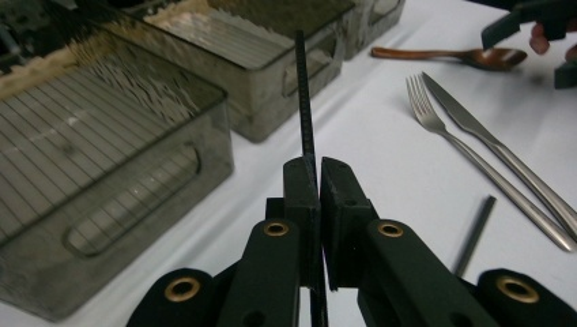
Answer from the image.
Q1. Which is nearer to us in this shot, the black chopstick at x=304, y=96 or the spot at pixel x=98, y=67?
A1. The black chopstick at x=304, y=96

Q2. What depth would a depth sensor at the camera report for the spot at pixel x=365, y=52 (cm)?
A2. Approx. 37.3 cm

Q3. What's the depth to the spot at pixel x=266, y=156 (cm)?
A3. Approx. 26.1 cm

Q4. whether the spot at pixel x=82, y=239 is farther from the viewer than the spot at pixel x=491, y=36
True or false?
A4. False

Q5. How far is the black chopstick at x=304, y=96 from the spot at pixel x=365, y=52 (cm)?
A5. Approx. 26.1 cm

Q6. How far away does the spot at pixel x=400, y=293 sit from the point where this was shot (cm)?
A6. Approx. 5.4 cm

